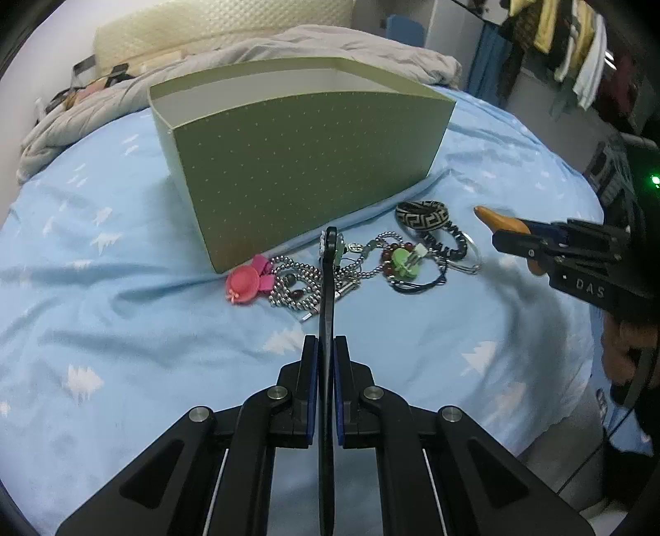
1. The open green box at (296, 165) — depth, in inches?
5.6 in
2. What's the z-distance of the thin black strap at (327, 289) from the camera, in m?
0.148 m
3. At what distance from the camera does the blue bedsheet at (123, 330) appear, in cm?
13.5 cm
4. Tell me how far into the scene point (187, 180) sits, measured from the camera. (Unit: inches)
4.1 in
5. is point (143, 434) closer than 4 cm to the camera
no
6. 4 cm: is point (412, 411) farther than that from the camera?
yes
